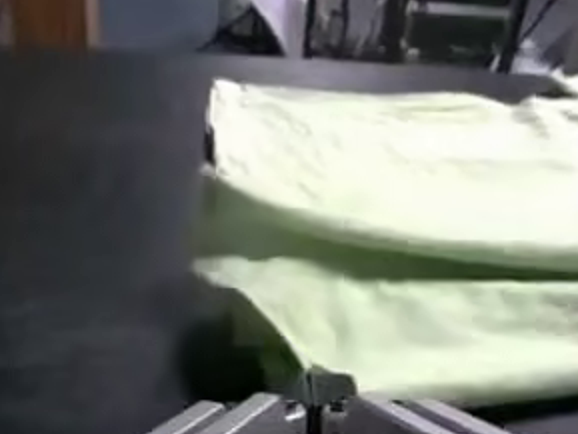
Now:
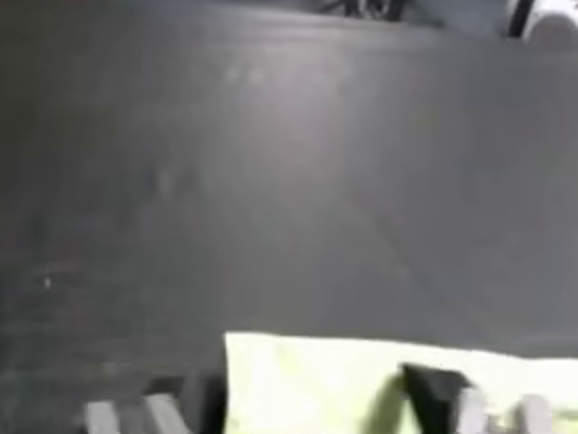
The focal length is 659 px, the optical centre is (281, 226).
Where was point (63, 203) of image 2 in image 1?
[6, 204]
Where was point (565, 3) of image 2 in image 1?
[540, 67]
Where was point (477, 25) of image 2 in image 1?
hidden
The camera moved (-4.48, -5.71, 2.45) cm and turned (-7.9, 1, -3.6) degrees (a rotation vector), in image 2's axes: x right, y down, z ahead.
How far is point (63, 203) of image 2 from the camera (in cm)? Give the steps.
Same point in image 1: (6, 204)
Lens distortion: small
Without the rotation = (6, 204) rotated by (7.9, -1, 3.6) degrees = (-7, 93)
Parallax in y = 93 - 203 = -110 px
Pixels from centre = 93 - 226 = -133 px
Depth = (focal length * move down - pixels from centre * move ahead) / parallax = (659 * (-5.71) - (-133) * 2.45) / (-110) = (-3762.89 - (-325.85)) / (-110) = -3437.04 / (-110) = 31.2 cm
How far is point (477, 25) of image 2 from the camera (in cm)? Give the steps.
Same point in image 1: hidden, so can't triangulate
Estimated depth ≈ 314.6 cm
